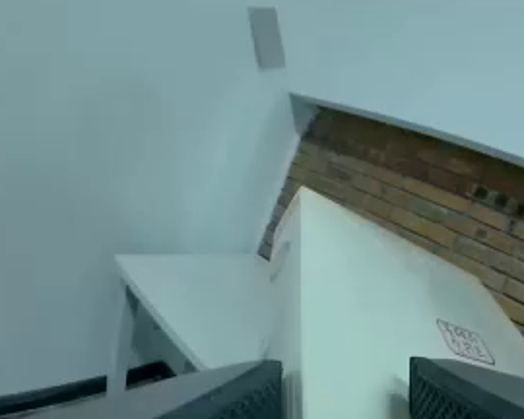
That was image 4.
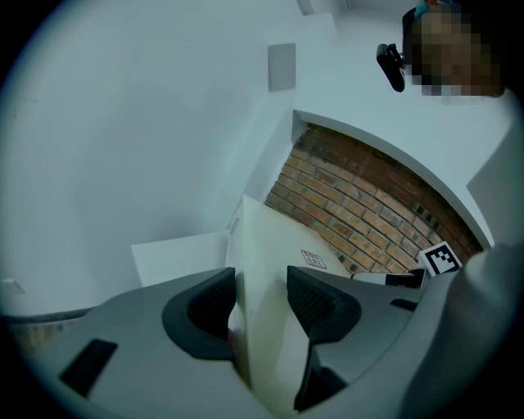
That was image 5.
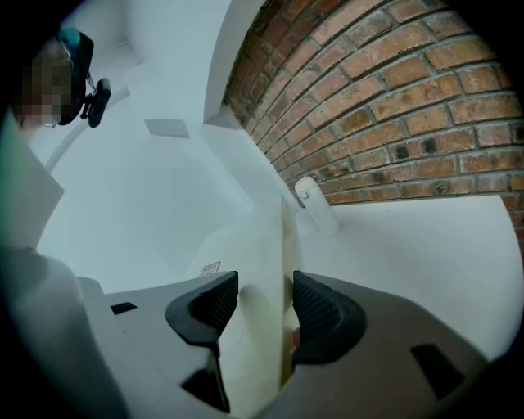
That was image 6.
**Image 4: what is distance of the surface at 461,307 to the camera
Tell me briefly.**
6 inches, roughly.

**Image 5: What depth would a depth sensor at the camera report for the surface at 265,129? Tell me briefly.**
20 inches.

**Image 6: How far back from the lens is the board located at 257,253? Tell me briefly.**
5 inches, roughly.

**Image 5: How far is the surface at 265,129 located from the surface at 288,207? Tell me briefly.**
approx 16 inches

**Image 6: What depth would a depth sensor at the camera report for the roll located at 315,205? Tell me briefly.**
That's 14 inches.

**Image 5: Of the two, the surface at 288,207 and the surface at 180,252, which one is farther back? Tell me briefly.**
The surface at 288,207 lies farther out.

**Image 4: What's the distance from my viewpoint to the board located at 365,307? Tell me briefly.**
Its depth is about 5 inches.

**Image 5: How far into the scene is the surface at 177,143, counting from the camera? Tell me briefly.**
Estimated at 14 inches.

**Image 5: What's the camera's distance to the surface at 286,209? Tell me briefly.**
27 inches from the camera.

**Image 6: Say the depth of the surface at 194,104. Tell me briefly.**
I'd estimate 16 inches.

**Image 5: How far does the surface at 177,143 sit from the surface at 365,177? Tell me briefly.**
Somewhere around 32 inches.

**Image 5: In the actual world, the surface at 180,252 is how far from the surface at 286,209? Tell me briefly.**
approx 21 inches

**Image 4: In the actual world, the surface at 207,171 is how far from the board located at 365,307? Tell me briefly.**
That's roughly 44 inches.

